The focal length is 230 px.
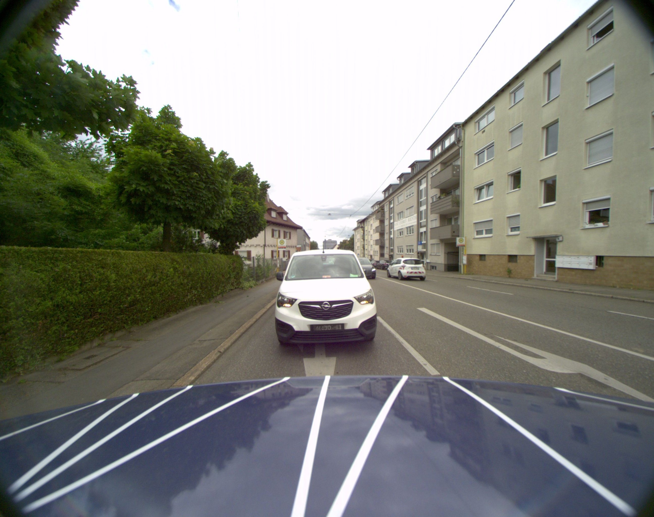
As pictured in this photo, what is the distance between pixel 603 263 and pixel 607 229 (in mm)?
1549

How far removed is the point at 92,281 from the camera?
3.70 m

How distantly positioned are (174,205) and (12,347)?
11.5 feet

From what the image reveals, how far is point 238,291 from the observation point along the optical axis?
10659mm

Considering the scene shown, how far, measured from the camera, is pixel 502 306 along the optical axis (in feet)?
24.2

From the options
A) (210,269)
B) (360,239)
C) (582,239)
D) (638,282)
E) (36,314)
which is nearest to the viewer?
(36,314)

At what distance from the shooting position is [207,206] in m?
5.94

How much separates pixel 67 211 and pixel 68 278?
6485 mm

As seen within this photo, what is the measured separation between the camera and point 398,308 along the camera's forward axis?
7412 millimetres

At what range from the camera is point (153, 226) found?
528 centimetres

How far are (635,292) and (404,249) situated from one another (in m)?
26.6

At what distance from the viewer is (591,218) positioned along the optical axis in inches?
458

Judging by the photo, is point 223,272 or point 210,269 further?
point 223,272

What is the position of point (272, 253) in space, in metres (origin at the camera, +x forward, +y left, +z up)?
(30.97, 7.49, 1.03)

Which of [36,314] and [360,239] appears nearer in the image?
[36,314]

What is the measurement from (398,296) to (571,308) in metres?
5.21

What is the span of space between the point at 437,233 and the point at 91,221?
82.7ft

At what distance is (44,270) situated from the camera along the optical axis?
3.14 metres

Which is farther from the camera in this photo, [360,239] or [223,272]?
[360,239]

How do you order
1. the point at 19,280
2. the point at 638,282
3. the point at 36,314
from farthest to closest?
the point at 638,282, the point at 36,314, the point at 19,280

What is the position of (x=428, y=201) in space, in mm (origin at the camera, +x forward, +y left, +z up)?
(27662, -12002, 7152)

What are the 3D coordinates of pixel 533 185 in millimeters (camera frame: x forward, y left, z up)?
(13952, -12458, 4582)

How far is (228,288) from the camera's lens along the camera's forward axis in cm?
925
